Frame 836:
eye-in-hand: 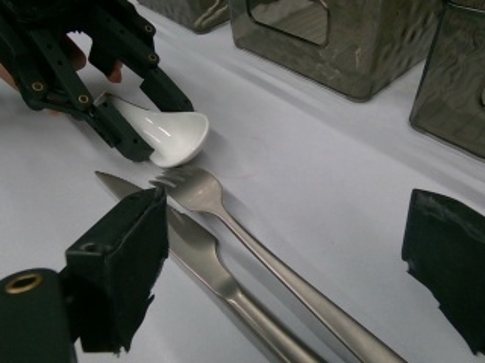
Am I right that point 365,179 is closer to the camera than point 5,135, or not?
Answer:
yes
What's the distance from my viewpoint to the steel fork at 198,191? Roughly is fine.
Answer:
18 cm
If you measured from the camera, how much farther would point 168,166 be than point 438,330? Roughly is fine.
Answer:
7 cm
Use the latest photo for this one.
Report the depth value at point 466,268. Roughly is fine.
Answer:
7 cm
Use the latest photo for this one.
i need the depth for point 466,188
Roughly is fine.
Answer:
17 cm
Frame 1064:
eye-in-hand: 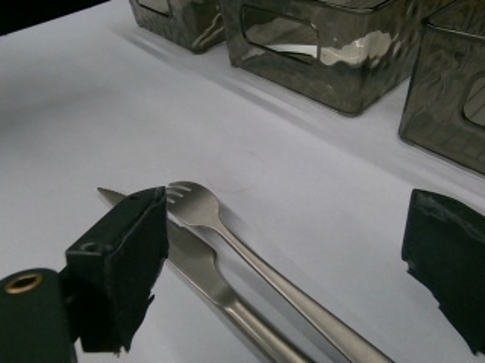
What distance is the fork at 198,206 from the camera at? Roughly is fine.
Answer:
18 cm
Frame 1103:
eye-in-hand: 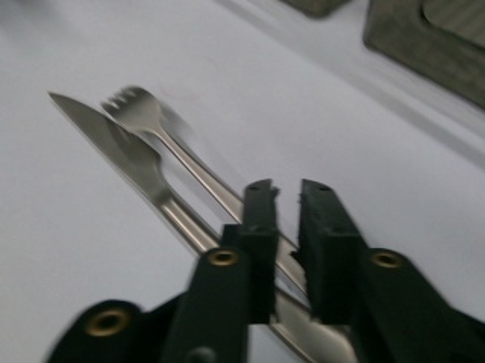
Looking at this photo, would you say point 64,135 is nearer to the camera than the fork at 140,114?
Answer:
no
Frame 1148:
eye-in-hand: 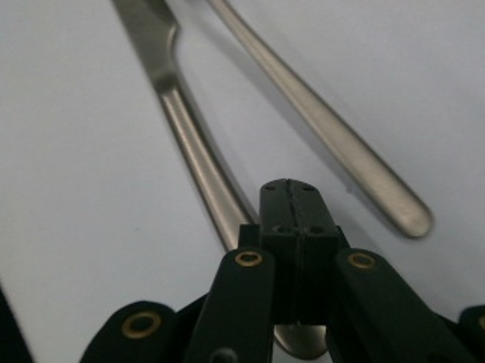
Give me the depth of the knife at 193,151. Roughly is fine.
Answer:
13 cm
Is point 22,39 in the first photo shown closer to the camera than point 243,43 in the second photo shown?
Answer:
yes
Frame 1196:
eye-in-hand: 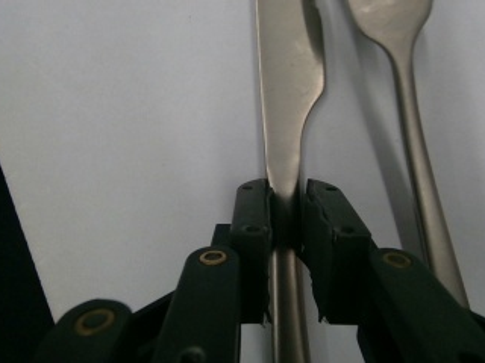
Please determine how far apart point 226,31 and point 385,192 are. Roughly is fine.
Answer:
8 cm
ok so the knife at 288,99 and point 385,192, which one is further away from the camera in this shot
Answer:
point 385,192
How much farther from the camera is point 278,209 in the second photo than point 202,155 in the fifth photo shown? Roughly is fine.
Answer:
8 cm
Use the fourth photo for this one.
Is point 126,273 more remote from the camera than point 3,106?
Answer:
no
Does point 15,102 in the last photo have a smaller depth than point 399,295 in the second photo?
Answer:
yes
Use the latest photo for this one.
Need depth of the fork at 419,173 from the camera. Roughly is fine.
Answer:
9 cm
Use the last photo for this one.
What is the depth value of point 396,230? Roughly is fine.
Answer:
10 cm
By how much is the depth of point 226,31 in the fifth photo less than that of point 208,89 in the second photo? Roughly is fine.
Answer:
19 cm
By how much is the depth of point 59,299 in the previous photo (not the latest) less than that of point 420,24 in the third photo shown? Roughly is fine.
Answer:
5 cm
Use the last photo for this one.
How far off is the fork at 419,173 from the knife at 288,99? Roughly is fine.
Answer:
4 cm
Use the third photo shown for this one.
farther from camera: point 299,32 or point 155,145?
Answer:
point 299,32
